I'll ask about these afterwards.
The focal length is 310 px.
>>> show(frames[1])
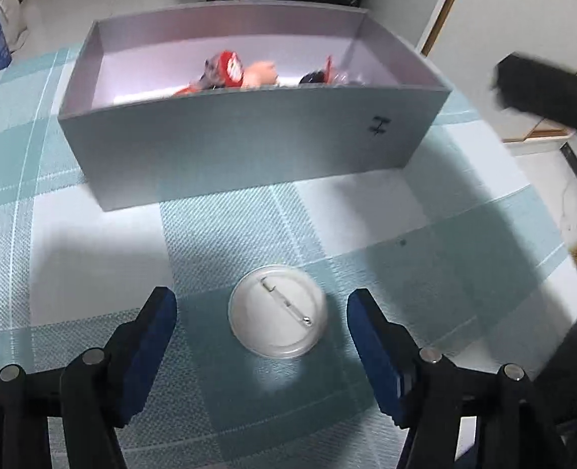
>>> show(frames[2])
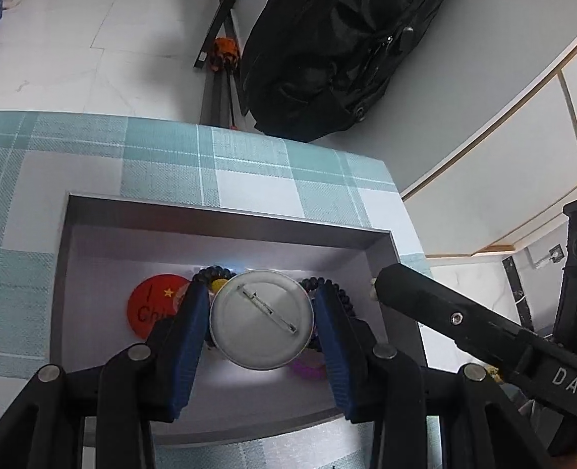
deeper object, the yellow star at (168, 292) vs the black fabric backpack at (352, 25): the black fabric backpack
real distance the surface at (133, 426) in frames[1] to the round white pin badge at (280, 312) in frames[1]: 7.9 centimeters
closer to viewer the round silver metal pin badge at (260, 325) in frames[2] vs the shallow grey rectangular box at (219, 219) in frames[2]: the round silver metal pin badge
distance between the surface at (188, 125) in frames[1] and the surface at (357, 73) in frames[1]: 15.3 centimeters
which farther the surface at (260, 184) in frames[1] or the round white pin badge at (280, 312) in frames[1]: the surface at (260, 184) in frames[1]
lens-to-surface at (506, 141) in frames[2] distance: 35.7 centimeters
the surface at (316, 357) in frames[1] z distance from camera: 12.4 centimeters
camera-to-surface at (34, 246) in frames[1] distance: 11.7 centimeters
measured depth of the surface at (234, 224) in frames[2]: 14.7 centimeters
